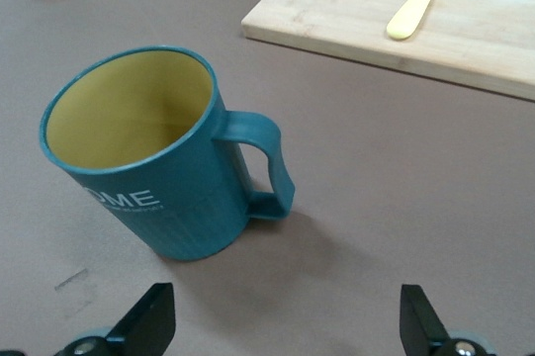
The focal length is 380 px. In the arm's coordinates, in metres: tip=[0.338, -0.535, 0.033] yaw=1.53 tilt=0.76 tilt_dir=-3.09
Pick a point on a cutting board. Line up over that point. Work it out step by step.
Cutting board: pixel (529, 27)
Where the gripper would land: (300, 333)
Offset right in the image ~ 0.186 m
Offset up in the image ~ 0.216 m
Image right, in the arm's axes = (cos(yaw), sin(yaw)) = (cos(1.53), sin(1.53)) = (0.041, 0.999)
Image up, in the arm's axes = (-sin(yaw), cos(yaw)) = (-0.999, 0.041)
Move = offset right * image right + offset up * image up = 0.186 * (0.041, 0.999) + 0.216 * (-0.999, 0.041) = (-0.208, 0.195) m
Goal = tip + move = (0.338, -0.535) + (-0.208, 0.195) = (0.130, -0.340) m
Distance to move = sqrt((-0.208)**2 + 0.195**2) = 0.285 m
Lined up to begin with (within 0.02 m)? 0.285 >= 0.02, so no
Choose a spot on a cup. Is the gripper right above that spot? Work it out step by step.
Cup: pixel (140, 129)
Where the gripper would land: (300, 333)
Offset right in the image ~ -0.092 m
Offset up in the image ~ 0.109 m
Image right, in the arm's axes = (cos(yaw), sin(yaw)) = (cos(1.53), sin(1.53)) = (0.041, 0.999)
Image up, in the arm's axes = (-sin(yaw), cos(yaw)) = (-0.999, 0.041)
Move = offset right * image right + offset up * image up = -0.092 * (0.041, 0.999) + 0.109 * (-0.999, 0.041) = (-0.113, -0.087) m
Goal = tip + move = (0.338, -0.535) + (-0.113, -0.087) = (0.225, -0.622) m
Distance to move = sqrt((-0.113)**2 + (-0.087)**2) = 0.143 m
Lined up (within 0.02 m)? 0.143 >= 0.02, so no
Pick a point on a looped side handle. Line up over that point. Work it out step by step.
Looped side handle: pixel (254, 129)
Where the gripper would land: (300, 333)
Offset right in the image ~ -0.010 m
Offset up in the image ~ 0.070 m
Image right, in the arm's axes = (cos(yaw), sin(yaw)) = (cos(1.53), sin(1.53)) = (0.041, 0.999)
Image up, in the arm's axes = (-sin(yaw), cos(yaw)) = (-0.999, 0.041)
Move = offset right * image right + offset up * image up = -0.010 * (0.041, 0.999) + 0.070 * (-0.999, 0.041) = (-0.070, -0.007) m
Goal = tip + move = (0.338, -0.535) + (-0.070, -0.007) = (0.268, -0.542) m
Distance to move = sqrt((-0.070)**2 + (-0.007)**2) = 0.070 m
Lined up to begin with (within 0.02 m)? 0.070 >= 0.02, so no
